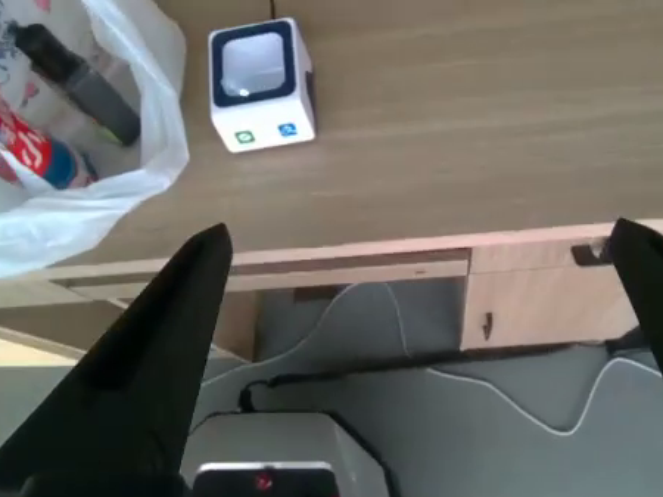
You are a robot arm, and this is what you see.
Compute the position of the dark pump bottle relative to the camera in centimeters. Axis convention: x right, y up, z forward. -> (-30.3, 18.6, 45.5)
